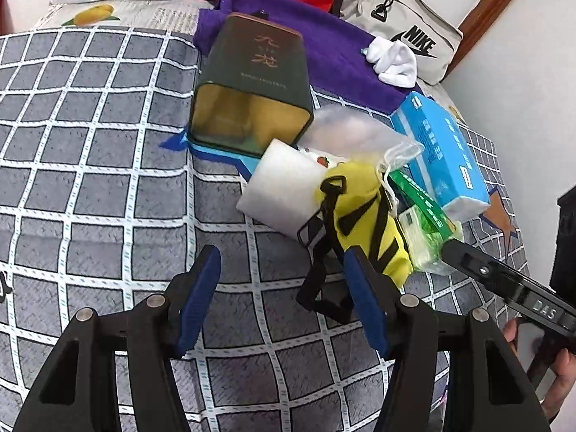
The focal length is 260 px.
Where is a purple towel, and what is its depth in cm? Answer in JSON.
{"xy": [339, 68], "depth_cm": 26.8}
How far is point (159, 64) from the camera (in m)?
0.203
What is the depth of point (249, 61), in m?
0.164
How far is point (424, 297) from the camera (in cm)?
19.7
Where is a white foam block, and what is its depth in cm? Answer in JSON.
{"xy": [278, 195], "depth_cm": 15.5}
